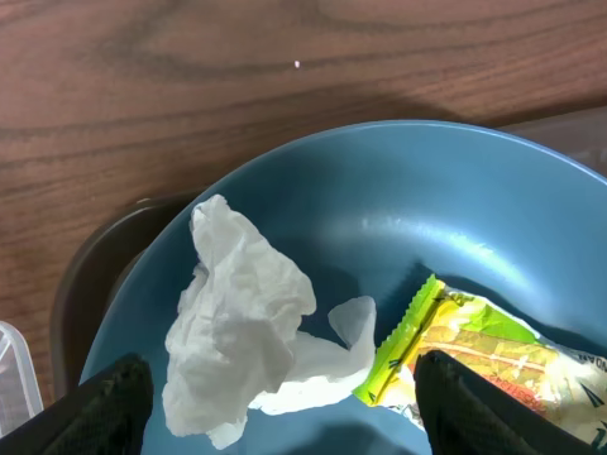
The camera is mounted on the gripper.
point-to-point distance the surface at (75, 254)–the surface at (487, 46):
0.214 m
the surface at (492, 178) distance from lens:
0.148 m
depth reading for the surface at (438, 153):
0.145 m
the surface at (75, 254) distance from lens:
0.170 m
